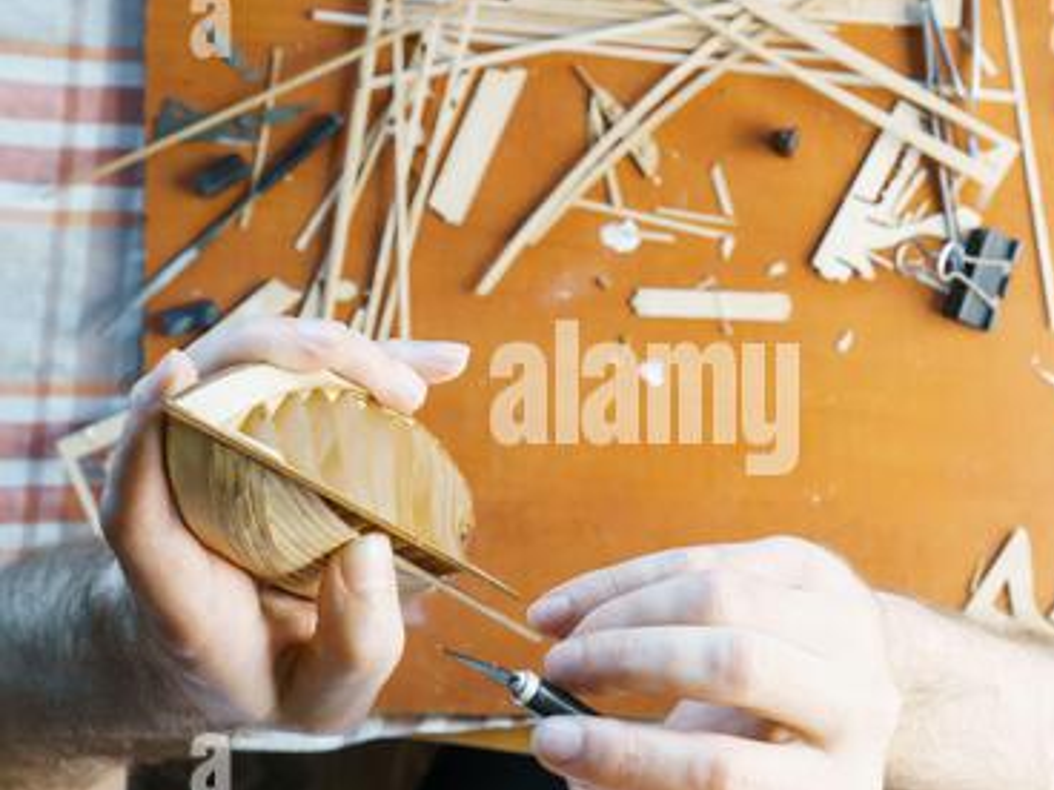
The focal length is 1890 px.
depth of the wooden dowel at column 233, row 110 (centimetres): 90.8
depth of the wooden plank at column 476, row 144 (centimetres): 92.0
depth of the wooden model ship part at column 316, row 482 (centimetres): 67.8
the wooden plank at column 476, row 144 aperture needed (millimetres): 19
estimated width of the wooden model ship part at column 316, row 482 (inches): 3.1
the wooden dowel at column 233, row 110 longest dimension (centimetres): 18.0
